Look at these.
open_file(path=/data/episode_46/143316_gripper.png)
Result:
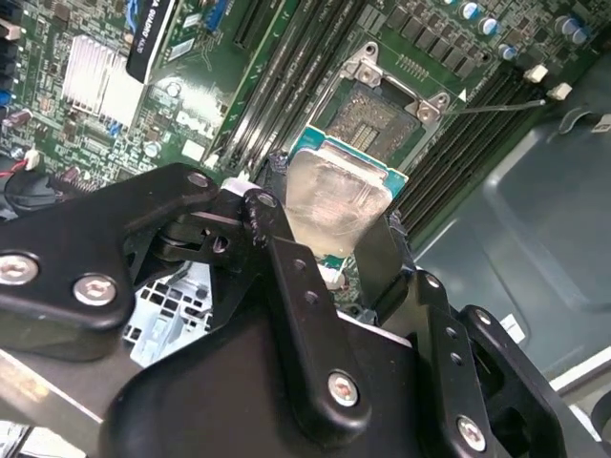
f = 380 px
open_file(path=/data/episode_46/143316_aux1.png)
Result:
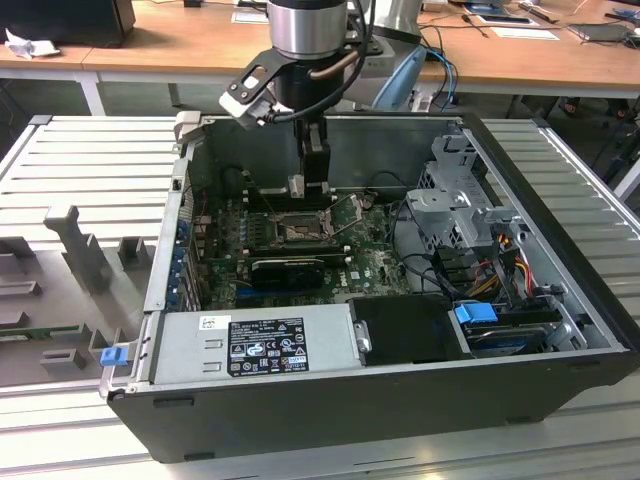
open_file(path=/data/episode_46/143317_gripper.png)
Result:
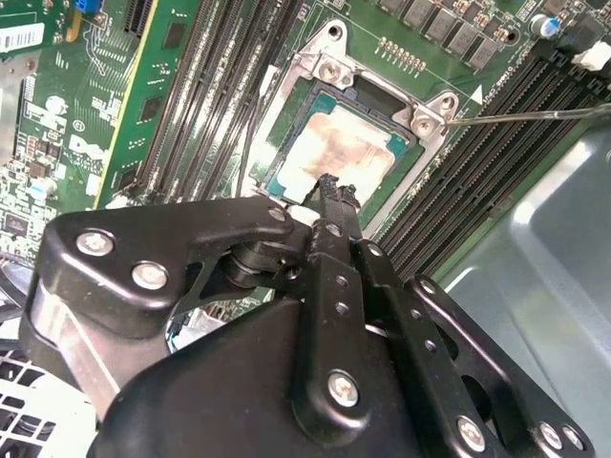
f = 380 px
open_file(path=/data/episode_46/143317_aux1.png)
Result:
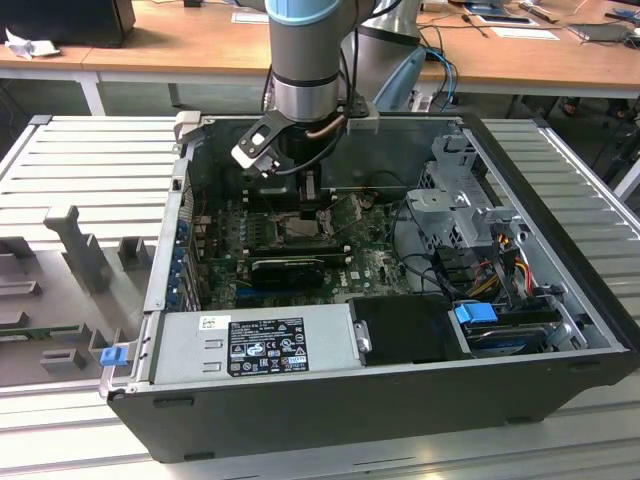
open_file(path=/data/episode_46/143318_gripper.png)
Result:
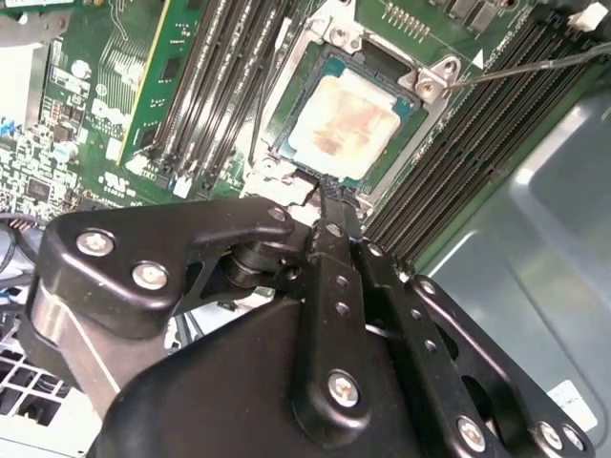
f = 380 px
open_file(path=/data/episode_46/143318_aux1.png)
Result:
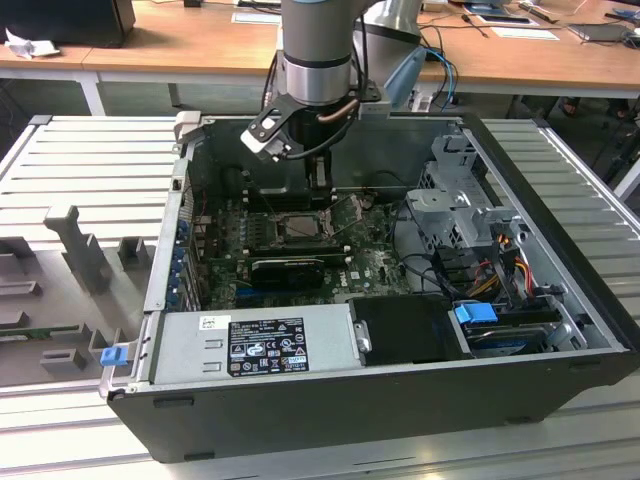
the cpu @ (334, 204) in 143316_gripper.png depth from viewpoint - 14.7 cm
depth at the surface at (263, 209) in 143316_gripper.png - 10.9 cm
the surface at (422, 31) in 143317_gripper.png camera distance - 14.6 cm
